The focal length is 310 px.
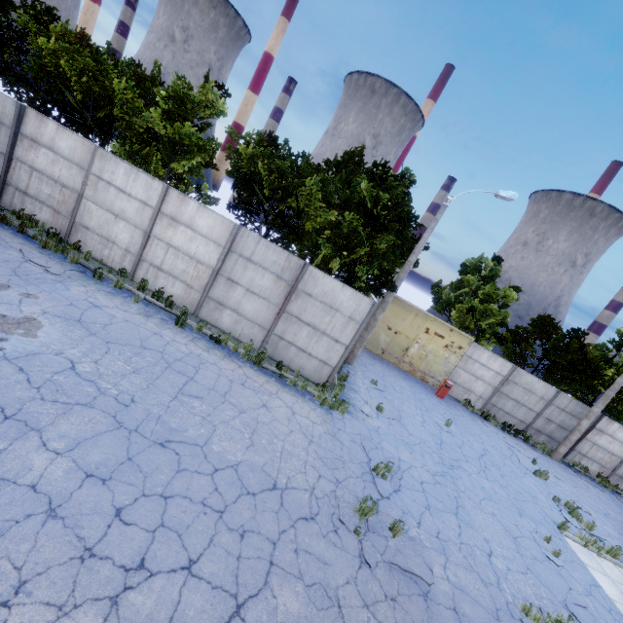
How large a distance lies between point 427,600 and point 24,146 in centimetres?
1744

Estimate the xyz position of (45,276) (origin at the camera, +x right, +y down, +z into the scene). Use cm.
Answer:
(-763, -99, 893)

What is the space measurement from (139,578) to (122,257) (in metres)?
10.4

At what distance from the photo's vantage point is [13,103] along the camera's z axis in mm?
10633

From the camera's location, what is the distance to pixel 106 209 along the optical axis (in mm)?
11117

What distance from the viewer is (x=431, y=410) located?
15641 millimetres

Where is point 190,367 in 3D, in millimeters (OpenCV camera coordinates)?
(-3322, 1534, 8539)

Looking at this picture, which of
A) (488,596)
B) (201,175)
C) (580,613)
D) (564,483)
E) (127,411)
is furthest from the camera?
(564,483)

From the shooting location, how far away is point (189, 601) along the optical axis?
3.98 m

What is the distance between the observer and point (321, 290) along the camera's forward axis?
35.7ft

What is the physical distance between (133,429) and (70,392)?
4.56 feet

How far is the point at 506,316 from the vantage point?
85.9 ft

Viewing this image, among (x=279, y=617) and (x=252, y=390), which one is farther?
(x=252, y=390)

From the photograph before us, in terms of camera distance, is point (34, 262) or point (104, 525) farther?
point (34, 262)

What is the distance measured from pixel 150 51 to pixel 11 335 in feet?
345

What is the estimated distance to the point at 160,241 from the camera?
36.6 feet

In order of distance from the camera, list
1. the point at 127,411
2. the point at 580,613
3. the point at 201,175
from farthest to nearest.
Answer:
the point at 201,175 > the point at 580,613 > the point at 127,411

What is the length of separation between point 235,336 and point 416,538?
26.5ft

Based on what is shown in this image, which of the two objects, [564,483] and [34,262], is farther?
[564,483]

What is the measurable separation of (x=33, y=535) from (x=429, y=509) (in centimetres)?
827

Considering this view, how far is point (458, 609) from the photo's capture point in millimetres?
5902

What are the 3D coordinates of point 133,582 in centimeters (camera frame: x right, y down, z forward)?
(-221, 337, 387)

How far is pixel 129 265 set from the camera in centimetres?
1145
